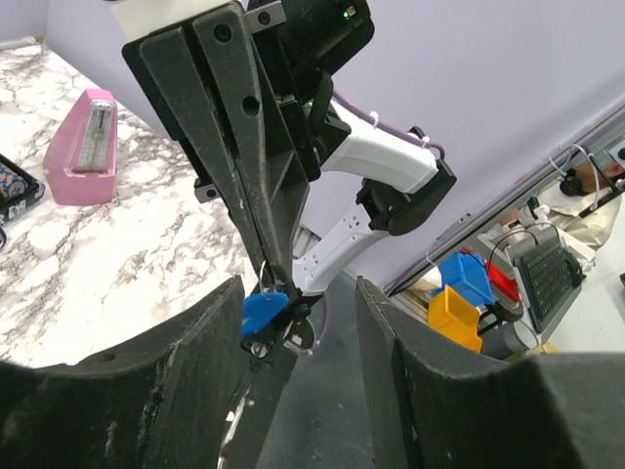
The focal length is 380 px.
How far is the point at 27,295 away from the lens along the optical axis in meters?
0.55

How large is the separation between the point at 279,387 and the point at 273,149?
58.4 centimetres

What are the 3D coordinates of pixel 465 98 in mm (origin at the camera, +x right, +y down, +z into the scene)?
(292, -274, 739)

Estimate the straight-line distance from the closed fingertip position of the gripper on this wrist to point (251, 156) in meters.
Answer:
0.07

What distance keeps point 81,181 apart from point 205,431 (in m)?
0.68

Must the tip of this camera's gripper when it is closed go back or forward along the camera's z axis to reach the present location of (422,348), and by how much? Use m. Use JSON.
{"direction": "back", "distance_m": 0.068}

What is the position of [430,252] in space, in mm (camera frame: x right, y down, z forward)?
(277, 32, 922)

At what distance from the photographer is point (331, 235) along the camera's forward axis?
622 mm

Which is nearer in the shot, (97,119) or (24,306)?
(24,306)

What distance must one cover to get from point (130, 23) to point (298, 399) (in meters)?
0.66

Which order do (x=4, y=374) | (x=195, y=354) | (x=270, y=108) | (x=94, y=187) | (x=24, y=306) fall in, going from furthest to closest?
(x=94, y=187) > (x=24, y=306) > (x=270, y=108) > (x=195, y=354) > (x=4, y=374)

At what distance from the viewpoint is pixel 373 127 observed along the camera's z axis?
0.40m

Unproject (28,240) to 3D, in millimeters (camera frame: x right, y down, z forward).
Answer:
(-448, 3, 592)

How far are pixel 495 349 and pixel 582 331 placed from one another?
1.730 feet

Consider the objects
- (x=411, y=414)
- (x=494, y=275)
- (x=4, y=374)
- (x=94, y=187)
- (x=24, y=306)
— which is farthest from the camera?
(x=494, y=275)

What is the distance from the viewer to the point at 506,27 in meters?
0.66

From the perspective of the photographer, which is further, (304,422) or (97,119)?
(304,422)

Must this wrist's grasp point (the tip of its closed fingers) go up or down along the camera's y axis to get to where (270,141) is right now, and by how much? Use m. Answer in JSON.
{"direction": "up", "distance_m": 0.072}

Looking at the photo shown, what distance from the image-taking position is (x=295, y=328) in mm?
804

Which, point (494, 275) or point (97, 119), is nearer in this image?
point (97, 119)

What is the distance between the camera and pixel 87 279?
23.97 inches

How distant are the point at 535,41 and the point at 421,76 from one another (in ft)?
0.65

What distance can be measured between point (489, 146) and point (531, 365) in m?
0.84

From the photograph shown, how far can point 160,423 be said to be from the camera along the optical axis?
0.07 m

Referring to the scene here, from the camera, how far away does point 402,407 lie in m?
0.07

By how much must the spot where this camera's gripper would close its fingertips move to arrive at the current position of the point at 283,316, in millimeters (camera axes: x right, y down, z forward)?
(-54, 128, 582)

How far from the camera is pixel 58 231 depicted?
629mm
